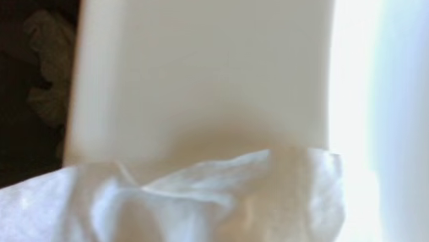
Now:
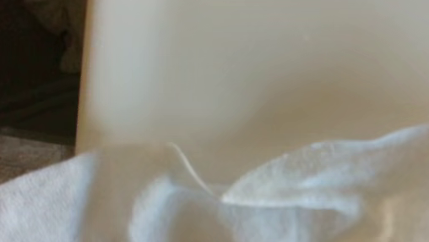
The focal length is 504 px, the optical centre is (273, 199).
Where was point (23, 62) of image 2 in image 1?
[23, 149]
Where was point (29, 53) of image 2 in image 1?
[29, 142]
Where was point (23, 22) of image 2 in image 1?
[25, 116]
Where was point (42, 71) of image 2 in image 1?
[39, 157]
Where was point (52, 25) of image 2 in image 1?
[50, 120]
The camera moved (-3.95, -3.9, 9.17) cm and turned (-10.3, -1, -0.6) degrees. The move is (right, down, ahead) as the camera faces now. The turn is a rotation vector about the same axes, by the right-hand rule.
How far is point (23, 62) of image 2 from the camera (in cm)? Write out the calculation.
Match in image 1: (23, 149)
Lens distortion: small
With the camera's turn undone = (23, 149) rotated by (10.3, 1, 0.6) degrees = (26, 53)
Parallax in y = 53 - 62 = -9 px, too small to triangulate
Depth by eye: about 66.9 cm
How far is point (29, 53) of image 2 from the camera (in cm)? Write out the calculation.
Match in image 1: (29, 142)
Lens distortion: small
With the camera's turn undone = (29, 142) rotated by (10.3, 1, 0.6) degrees = (32, 46)
Parallax in y = 46 - 53 = -7 px, too small to triangulate
Depth by eye: about 69.9 cm
